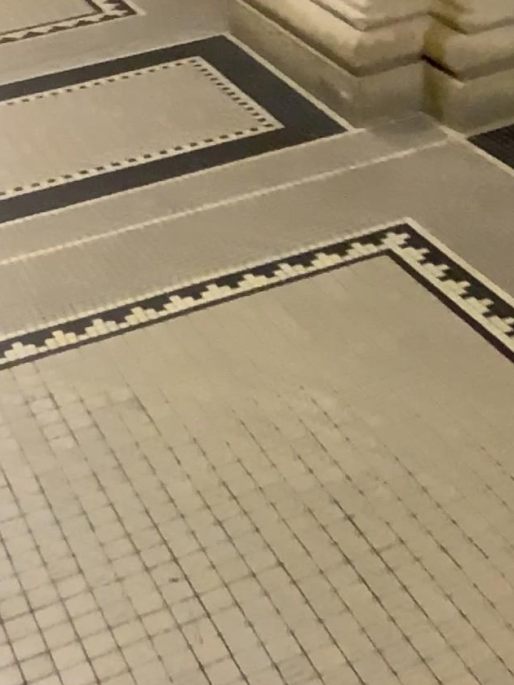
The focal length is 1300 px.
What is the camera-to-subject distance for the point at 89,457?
2139 mm

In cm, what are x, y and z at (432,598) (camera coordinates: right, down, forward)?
(24, 35, 178)

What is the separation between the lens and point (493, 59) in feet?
10.0

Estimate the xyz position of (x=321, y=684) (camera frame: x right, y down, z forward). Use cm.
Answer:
(8, 44, 167)

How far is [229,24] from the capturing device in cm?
391

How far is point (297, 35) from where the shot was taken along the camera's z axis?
345 centimetres

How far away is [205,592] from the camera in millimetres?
1835

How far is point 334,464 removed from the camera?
206cm

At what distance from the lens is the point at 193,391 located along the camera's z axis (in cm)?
228

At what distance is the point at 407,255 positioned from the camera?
2607 millimetres

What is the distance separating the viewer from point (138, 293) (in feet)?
8.51
